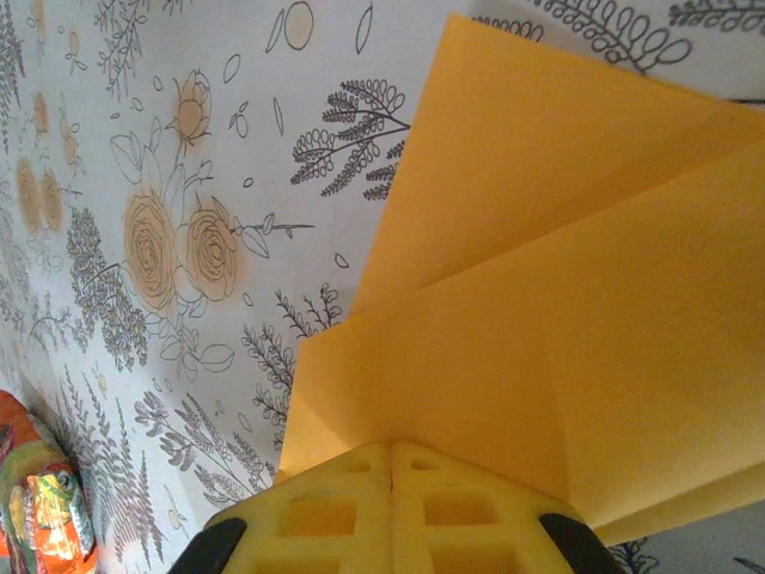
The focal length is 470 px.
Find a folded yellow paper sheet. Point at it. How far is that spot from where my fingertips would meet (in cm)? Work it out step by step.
Where the fingertips would meet: pixel (391, 464), depth: about 9.3 cm
Folded yellow paper sheet: pixel (574, 299), depth: about 6.2 cm
Forward = object depth - fingertip depth = 6.2 - 9.3 = -3.1 cm
Right of the fingertips: about 2.4 cm
Down from the fingertips: about -3.4 cm
Distance = sqrt(forward^2 + right^2 + down^2) = sqrt((-3.1)^2 + 2.4^2 + (-3.4)^2) = 5.2 cm
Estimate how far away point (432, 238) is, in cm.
7.8
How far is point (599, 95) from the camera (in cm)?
5.9
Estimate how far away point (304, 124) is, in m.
0.098
